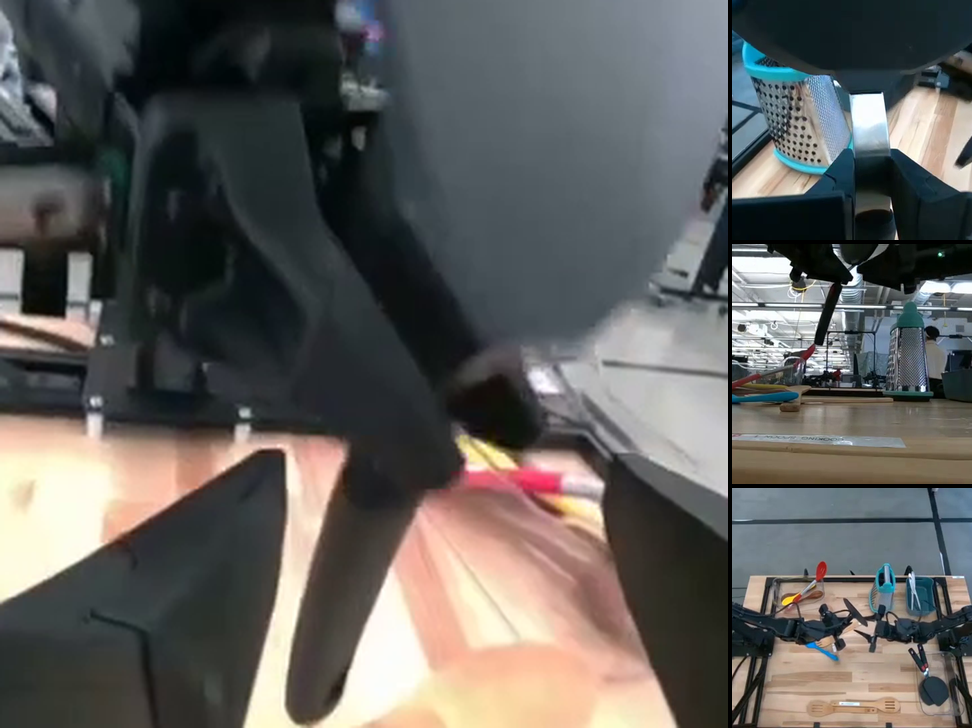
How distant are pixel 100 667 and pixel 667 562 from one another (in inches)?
2.47

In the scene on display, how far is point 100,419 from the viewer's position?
0.531m

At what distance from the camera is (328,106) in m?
0.171

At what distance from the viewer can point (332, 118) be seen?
17.1cm

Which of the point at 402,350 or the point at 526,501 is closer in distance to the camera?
the point at 402,350

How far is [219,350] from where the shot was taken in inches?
5.84

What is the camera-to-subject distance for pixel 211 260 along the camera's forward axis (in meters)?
0.146

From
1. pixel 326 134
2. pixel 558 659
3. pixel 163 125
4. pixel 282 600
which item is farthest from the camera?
pixel 282 600

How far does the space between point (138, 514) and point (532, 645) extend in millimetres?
249

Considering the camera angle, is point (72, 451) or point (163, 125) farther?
point (72, 451)

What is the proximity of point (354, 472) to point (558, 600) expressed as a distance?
0.370m

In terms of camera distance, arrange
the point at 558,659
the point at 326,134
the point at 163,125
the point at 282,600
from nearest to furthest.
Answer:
1. the point at 163,125
2. the point at 326,134
3. the point at 558,659
4. the point at 282,600

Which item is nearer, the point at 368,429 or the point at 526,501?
the point at 368,429

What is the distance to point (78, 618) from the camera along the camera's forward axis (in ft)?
0.200

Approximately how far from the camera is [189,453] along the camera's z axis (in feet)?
1.758

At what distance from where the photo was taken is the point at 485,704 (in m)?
0.349

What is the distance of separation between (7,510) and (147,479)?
88mm

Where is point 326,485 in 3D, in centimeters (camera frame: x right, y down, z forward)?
(-2.8, 8.8, 53.4)

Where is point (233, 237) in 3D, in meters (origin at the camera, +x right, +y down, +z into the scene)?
(-0.024, -0.023, 0.134)

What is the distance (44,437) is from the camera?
1.689 feet

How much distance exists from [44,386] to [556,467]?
41.7 centimetres

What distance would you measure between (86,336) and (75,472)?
0.192 m

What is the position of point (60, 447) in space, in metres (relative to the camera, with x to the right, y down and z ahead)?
(-0.209, 0.057, 0.508)
